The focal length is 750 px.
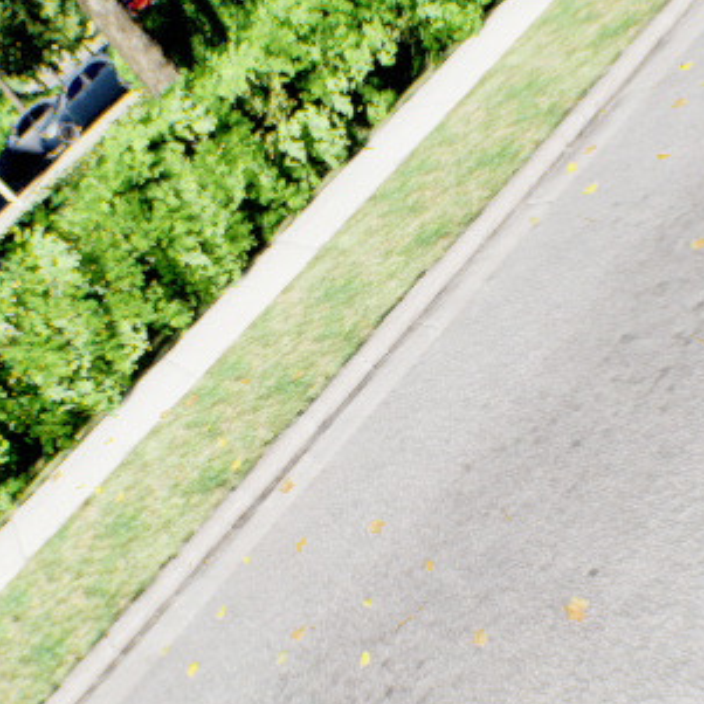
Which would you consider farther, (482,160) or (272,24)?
(272,24)

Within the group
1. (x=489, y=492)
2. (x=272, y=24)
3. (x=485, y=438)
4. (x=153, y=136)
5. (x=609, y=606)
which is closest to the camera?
(x=609, y=606)

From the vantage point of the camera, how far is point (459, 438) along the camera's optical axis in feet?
14.9

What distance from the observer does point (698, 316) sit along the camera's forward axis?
4.02m

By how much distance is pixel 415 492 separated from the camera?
4446 millimetres

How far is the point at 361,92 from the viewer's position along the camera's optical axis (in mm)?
8928

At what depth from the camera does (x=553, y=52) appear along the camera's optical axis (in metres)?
7.44

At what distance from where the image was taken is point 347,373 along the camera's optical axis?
5652mm

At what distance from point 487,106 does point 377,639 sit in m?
5.51

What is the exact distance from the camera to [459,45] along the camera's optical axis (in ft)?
30.6

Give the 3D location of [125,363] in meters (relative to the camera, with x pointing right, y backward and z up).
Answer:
(-2.34, -7.96, -0.15)

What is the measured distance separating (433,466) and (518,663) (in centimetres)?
147

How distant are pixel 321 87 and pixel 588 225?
172 inches

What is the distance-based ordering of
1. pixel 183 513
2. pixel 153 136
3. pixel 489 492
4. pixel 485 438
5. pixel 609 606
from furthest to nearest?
1. pixel 153 136
2. pixel 183 513
3. pixel 485 438
4. pixel 489 492
5. pixel 609 606

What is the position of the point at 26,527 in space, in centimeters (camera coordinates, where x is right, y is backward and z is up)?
(-313, -733, -173)

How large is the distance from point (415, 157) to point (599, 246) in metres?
3.16

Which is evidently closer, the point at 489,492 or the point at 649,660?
the point at 649,660

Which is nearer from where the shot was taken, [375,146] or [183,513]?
[183,513]

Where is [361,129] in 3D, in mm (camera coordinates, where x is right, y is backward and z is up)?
(154, -9745, 2782)

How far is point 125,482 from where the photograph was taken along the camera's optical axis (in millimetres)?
6670

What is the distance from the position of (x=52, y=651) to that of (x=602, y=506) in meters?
4.19

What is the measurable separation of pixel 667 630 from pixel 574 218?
10.8 feet

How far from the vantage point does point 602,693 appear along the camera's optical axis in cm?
291
